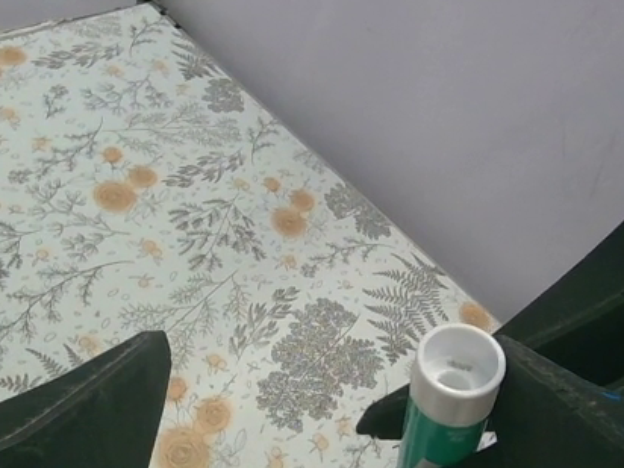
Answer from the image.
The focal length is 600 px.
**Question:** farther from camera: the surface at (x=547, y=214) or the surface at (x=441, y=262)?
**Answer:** the surface at (x=441, y=262)

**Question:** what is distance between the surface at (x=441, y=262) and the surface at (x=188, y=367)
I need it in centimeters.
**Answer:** roughly 35.8 centimeters

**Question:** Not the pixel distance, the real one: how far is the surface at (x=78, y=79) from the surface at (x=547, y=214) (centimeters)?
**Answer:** roughly 53.2 centimeters

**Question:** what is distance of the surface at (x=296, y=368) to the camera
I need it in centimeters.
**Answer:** roughly 54.9 centimeters

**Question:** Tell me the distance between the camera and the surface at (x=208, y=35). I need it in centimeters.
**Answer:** roughly 82.0 centimeters

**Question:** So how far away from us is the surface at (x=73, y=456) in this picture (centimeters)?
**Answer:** roughly 9.4 centimeters

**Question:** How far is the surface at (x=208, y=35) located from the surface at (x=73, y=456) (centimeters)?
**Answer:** roughly 79.2 centimeters

